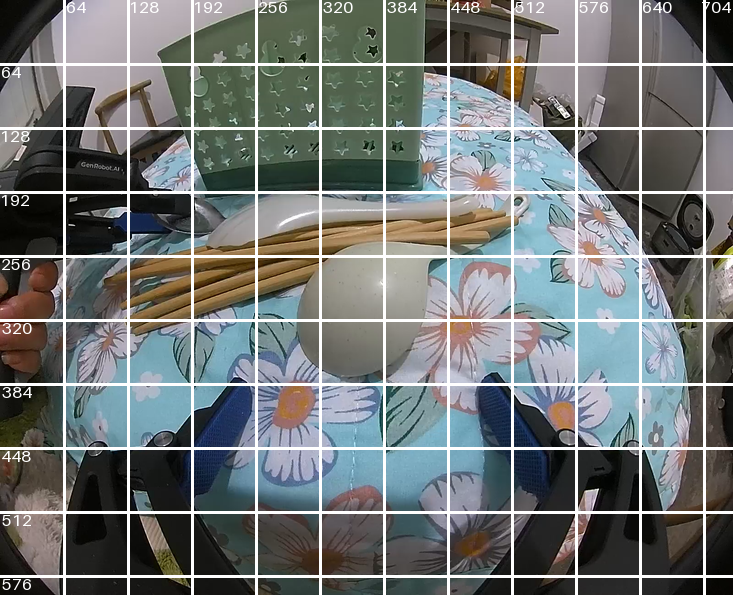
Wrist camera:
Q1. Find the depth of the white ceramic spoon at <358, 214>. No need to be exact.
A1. 15 cm, roughly.

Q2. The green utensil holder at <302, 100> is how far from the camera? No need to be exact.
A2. 15 cm.

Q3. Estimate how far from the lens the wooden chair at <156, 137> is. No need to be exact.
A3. Roughly 75 cm.

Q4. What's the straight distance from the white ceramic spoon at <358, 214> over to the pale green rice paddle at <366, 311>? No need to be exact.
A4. Around 7 cm, point to point.

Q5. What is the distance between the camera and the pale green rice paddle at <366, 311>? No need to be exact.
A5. The camera is 11 cm from the pale green rice paddle at <366, 311>.

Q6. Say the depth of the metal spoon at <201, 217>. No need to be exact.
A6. About 18 cm.

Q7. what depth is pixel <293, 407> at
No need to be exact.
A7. Its depth is about 10 cm.

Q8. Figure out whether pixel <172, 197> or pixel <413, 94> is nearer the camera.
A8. It looks like pixel <413, 94> is nearer.

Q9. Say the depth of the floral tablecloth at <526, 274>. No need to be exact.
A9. The depth is 13 cm.

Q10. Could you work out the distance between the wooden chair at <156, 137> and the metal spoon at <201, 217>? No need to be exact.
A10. ~108 cm

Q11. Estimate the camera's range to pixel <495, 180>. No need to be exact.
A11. It's roughly 19 cm from the lens.

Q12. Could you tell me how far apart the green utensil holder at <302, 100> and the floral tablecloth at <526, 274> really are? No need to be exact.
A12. The distance is about 17 cm.

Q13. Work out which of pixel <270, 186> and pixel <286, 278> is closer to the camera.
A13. Pixel <286, 278>, by the look of it.

